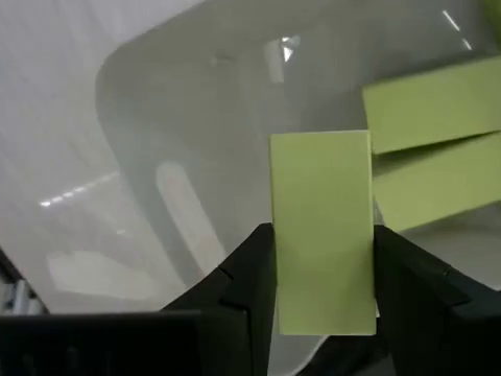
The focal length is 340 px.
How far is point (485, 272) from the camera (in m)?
0.15
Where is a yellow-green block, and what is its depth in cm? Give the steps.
Pixel: (319, 161)
Opposite edges: (319, 133), (326, 334)
Apparent size = sqrt((326 - 319)**2 + (334 - 133)**2) = 201 px
Physical size ~ 5.5 cm
Depth = focal length * physical size / apparent size = 340 * 5.5 / 201 = 9.3 cm
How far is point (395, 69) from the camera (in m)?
0.17
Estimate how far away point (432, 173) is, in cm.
14.7
